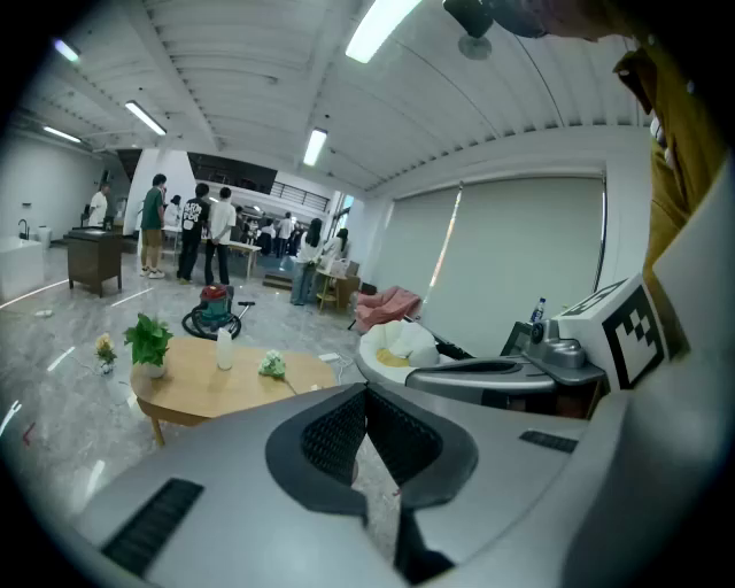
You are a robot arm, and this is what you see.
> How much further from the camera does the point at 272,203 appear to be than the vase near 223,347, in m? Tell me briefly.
About 4.64 m.
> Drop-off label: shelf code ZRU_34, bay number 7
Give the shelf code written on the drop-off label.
ZRU_34
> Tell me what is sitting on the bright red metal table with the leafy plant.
The table with the leafy plant is actually light brown and looks wooden, and it also holds a whitish bottle and a bunch of pale flowers.
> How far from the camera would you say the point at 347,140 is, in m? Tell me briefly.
Maybe 2.26 m.
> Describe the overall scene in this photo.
This is a large indoor space with a shiny grey floor, a white ceiling and long ceiling lights. Several people are standing in groups toward the back, while furniture and plants are nearer the camera. The jaws of a grey gripper fill the bottom of the view.
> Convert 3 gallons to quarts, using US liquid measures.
Three US gallons equal 12 quarts.
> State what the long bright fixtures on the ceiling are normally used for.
Lighting the room
